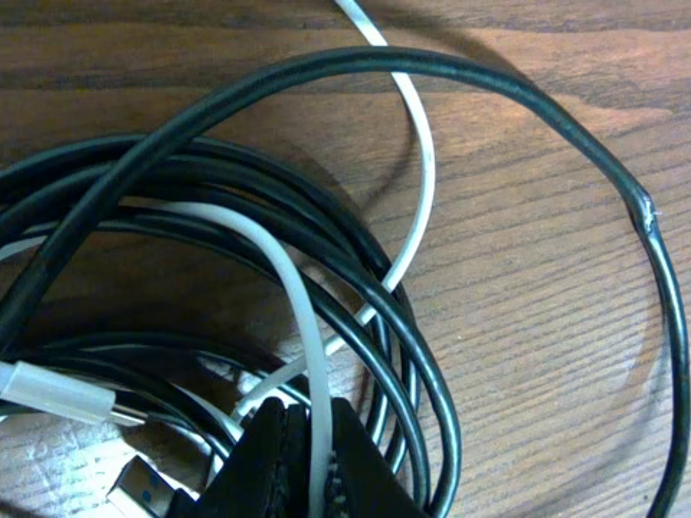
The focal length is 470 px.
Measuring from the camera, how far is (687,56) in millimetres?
142

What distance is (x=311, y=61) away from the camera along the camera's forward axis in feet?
0.30

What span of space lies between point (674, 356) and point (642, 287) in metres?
0.03

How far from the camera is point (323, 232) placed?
0.10 meters

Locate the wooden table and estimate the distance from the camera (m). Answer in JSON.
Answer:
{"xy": [562, 359], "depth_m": 0.147}

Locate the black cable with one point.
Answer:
(202, 171)

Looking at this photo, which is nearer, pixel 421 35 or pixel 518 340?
pixel 421 35

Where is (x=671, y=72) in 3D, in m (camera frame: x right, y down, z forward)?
(0.093, -0.054, 0.141)

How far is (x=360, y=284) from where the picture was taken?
3.93 inches

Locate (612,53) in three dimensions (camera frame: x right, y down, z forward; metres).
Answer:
(0.072, -0.056, 0.133)

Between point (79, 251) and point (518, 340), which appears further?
point (518, 340)

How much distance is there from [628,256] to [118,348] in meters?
0.14

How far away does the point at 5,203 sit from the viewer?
0.264 feet

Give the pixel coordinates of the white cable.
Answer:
(305,320)

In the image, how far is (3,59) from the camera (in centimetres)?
8.2

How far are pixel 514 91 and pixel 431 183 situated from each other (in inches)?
1.15

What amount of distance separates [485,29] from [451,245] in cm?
5.4

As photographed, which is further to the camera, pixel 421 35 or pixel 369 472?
pixel 421 35

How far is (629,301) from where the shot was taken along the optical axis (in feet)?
0.50

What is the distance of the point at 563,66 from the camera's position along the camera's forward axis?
128 millimetres

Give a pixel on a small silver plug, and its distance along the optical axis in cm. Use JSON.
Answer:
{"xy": [137, 482], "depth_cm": 9.3}
